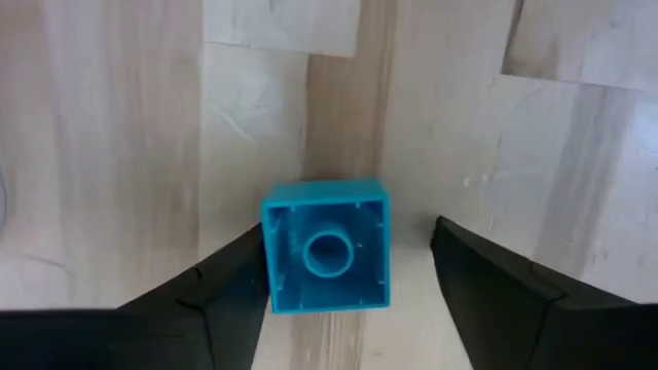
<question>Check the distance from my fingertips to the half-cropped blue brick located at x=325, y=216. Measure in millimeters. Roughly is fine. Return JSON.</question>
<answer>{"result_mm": 26}</answer>
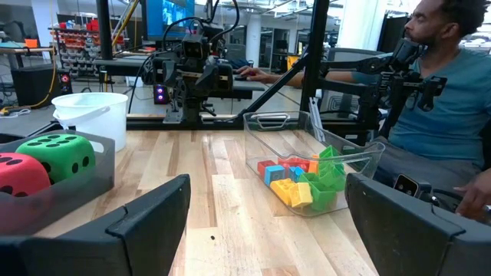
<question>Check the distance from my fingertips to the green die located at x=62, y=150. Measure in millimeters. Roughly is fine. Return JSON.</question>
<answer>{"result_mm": 388}</answer>
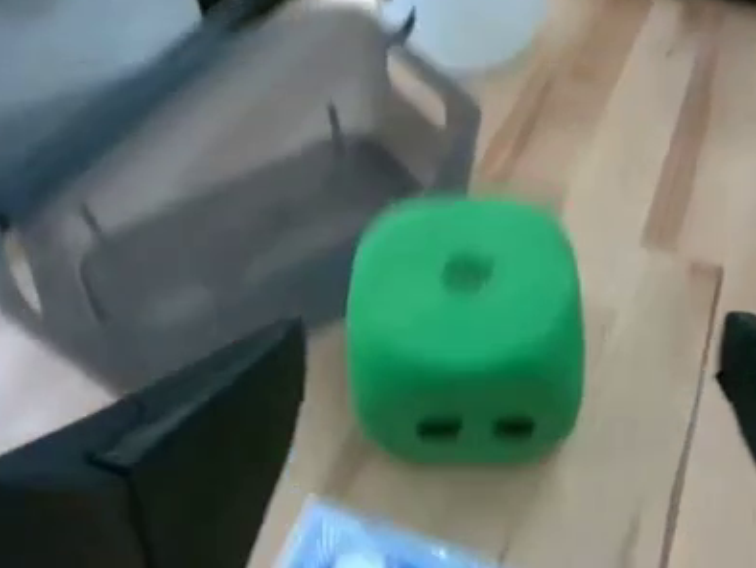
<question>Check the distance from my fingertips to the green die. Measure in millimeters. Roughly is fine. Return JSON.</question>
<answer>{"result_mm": 92}</answer>
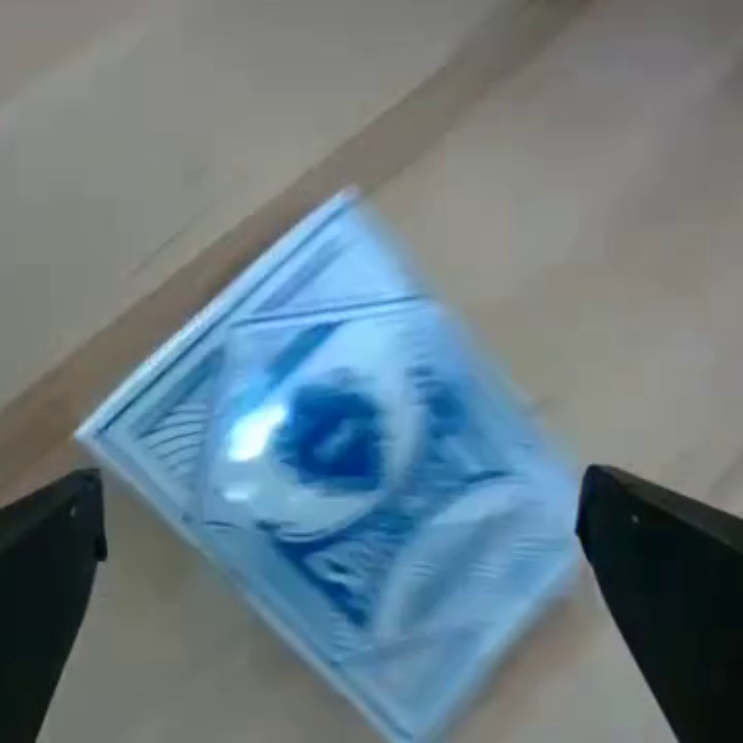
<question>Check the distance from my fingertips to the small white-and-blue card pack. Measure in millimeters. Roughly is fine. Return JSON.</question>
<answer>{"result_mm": 16}</answer>
